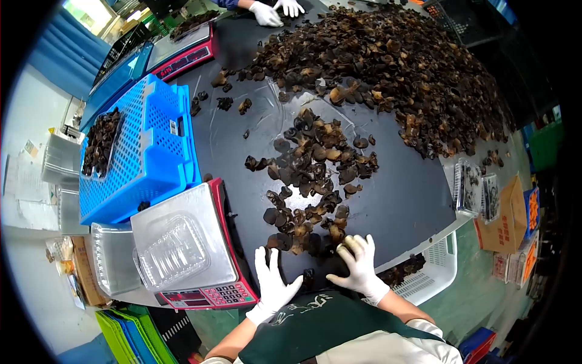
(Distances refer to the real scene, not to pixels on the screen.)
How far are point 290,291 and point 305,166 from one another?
0.283 meters

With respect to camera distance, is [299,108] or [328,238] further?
[299,108]

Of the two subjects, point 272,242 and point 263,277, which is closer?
point 263,277

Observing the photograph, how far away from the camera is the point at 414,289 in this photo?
632 millimetres

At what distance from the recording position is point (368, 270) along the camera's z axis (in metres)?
0.358

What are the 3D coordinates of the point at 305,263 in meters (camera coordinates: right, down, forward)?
(0.052, 0.193, 0.427)

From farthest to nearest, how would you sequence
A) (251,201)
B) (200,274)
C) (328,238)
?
(251,201) > (328,238) > (200,274)

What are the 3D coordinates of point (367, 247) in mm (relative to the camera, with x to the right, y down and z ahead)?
(187, 141, 374)

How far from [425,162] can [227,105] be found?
603 millimetres

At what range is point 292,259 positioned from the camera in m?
0.430

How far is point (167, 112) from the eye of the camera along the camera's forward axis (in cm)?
46.0

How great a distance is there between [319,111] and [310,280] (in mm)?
434

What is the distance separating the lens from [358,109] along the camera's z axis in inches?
18.13

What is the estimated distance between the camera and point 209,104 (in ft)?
1.731

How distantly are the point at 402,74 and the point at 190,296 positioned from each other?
2.769 feet

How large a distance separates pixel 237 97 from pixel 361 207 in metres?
0.472

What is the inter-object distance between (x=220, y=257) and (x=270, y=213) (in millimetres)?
160

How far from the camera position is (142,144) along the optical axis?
1.129 ft

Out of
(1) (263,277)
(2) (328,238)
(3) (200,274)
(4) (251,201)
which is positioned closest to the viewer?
(3) (200,274)

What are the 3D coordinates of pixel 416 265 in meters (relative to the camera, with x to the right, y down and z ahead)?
(0.716, 0.436, 0.748)

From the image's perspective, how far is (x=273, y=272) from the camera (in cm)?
36.6

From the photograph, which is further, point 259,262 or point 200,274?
point 259,262

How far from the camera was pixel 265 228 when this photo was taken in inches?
17.26
